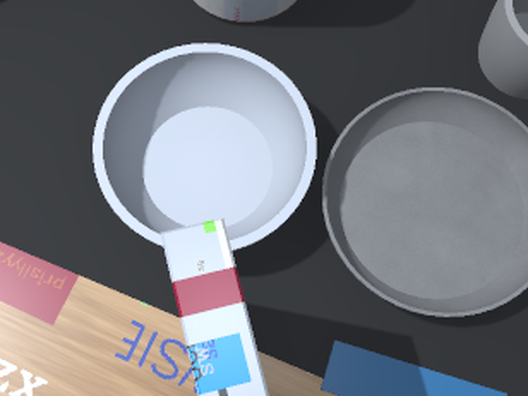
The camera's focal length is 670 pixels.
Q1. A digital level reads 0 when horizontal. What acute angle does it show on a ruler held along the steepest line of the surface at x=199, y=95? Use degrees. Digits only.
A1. 53

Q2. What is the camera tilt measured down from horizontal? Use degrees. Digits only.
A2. 72

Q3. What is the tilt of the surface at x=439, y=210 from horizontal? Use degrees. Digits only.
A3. 0

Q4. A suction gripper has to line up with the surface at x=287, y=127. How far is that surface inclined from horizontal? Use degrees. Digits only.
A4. 63

